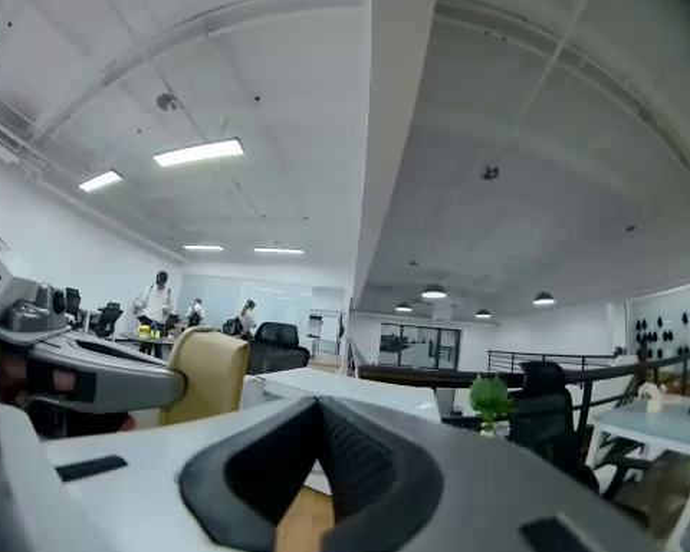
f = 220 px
### Estimate how far from the lens the spot at column 233, row 201 is. Round it. Reply in plain English.
Around 4.3 metres.

### Is the tub at column 207, row 371 or is the spot at column 404, row 196 the farther one from the camera? Reply in plain English.
The spot at column 404, row 196 is further.

### What's the depth of the spot at column 388, row 222 in this frame? Round it. Reply in plain English.
Maybe 4.4 metres.

### Between the spot at column 429, row 341 and the spot at column 151, row 191, what's closest to the camera? Reply in plain English.
The spot at column 151, row 191 is nearer.

### How much more distant than the spot at column 500, row 191 is the spot at column 180, row 200? Round it. Reply in plain English.
Just about 1.1 metres.

### Estimate the real-world distance between the tub at column 207, row 371 and the spot at column 404, row 196. Round it. Reply in plain English.
Around 3.9 metres.

